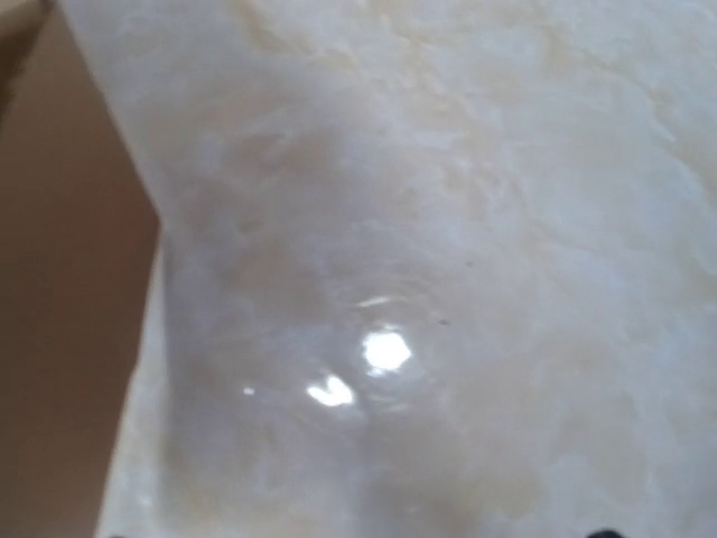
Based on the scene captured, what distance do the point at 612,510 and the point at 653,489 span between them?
0.048 feet

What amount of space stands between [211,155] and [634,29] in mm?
177

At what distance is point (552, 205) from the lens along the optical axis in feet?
0.60

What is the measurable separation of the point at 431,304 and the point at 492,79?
0.09m

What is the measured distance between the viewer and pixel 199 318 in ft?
0.58

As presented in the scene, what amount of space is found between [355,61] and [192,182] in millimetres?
77

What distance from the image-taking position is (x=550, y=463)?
155 millimetres

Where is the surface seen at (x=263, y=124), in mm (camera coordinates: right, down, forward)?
(-32, -52, 201)

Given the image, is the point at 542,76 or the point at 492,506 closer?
the point at 492,506

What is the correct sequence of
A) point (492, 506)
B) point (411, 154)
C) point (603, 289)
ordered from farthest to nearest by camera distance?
1. point (411, 154)
2. point (603, 289)
3. point (492, 506)

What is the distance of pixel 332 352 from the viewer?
0.559 ft

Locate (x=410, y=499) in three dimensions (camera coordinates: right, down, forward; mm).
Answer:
(16, 65, 154)

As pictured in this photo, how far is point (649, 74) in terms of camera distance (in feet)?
0.66

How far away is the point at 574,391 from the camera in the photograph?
16.2 cm

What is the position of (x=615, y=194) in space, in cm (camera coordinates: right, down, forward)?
(9.0, -2.6, 18.5)

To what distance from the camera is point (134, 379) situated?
0.17m

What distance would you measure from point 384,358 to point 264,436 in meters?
0.04

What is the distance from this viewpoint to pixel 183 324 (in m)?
0.18

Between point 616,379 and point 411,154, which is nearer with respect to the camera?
point 616,379

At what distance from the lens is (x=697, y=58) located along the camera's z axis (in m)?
0.20

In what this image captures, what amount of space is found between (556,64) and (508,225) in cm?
7.4

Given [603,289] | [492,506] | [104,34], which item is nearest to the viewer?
[492,506]

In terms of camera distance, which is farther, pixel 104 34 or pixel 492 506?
pixel 104 34
